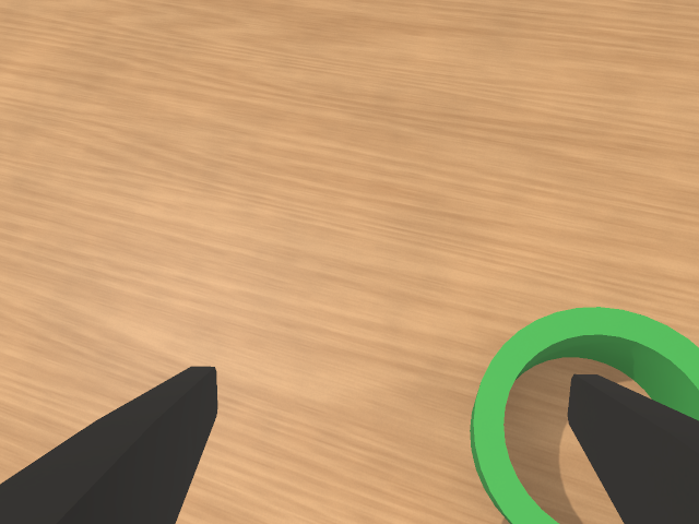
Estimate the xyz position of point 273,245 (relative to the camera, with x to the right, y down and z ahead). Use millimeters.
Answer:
(-43, -10, 315)

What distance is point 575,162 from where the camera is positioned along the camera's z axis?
301mm

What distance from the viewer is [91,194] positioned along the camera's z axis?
350 mm

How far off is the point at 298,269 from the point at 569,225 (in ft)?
0.481

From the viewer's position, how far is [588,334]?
0.222 meters

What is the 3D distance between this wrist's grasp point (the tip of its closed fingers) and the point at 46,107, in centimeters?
36.0

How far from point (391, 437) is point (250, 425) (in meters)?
0.072

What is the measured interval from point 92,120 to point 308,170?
0.527 ft

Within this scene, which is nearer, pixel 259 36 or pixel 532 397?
pixel 532 397

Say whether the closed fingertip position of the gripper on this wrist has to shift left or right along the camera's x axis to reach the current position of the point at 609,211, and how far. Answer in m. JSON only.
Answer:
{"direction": "right", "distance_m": 0.125}

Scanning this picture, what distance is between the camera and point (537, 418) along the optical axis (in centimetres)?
25.9

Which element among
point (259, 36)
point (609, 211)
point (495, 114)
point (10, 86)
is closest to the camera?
point (609, 211)

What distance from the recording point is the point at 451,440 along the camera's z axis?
0.262 metres

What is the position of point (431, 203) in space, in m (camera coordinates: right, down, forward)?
(0.046, -0.033, 0.307)

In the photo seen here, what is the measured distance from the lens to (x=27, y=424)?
30.2cm

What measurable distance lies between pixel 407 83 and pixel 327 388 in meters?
0.189

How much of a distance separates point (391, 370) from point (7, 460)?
21.3 cm

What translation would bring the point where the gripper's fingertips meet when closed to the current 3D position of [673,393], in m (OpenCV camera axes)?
(0.124, 0.022, 0.092)

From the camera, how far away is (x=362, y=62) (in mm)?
350

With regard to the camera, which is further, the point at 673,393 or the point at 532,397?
the point at 532,397

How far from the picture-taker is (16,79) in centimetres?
39.8

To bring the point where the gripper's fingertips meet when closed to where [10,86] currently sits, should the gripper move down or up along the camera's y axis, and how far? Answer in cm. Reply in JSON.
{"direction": "up", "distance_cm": 15.9}

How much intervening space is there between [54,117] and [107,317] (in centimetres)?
15.9

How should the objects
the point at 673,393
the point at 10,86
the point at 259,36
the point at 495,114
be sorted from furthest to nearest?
the point at 10,86 > the point at 259,36 > the point at 495,114 > the point at 673,393

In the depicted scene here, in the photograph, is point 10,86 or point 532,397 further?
point 10,86

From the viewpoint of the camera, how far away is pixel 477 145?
31.5 centimetres

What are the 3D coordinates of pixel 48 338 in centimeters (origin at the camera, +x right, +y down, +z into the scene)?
(-17.4, 4.5, 31.9)
